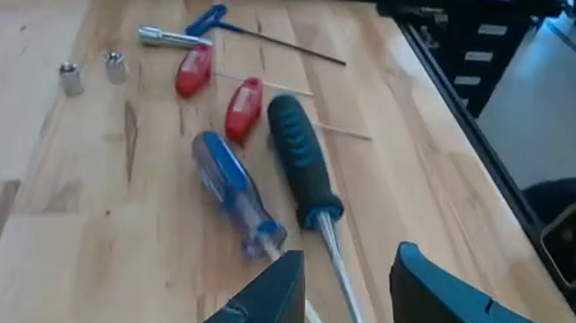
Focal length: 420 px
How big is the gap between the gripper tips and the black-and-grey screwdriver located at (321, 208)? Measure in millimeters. 161 mm
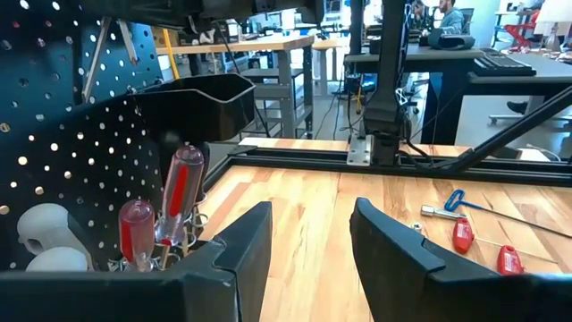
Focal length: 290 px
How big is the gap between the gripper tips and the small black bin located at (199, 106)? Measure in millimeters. 203 mm
